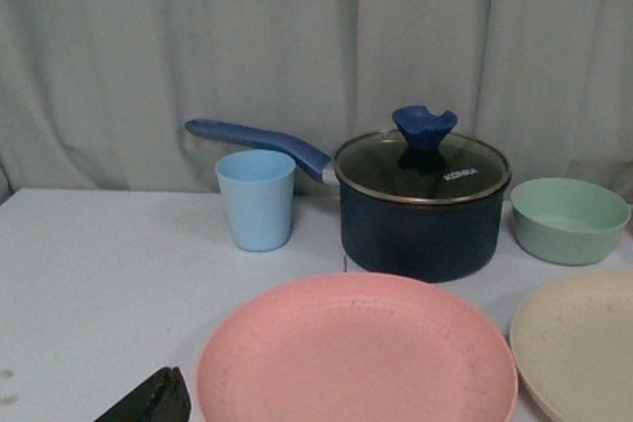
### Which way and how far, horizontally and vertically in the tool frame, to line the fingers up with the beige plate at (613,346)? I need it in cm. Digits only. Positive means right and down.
(18.9, 25.4)

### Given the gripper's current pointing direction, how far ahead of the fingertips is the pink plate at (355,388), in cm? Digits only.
27.0

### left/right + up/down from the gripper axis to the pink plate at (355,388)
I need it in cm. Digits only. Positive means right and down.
(-1.9, 25.7)

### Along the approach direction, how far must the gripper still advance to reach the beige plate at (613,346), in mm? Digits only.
315

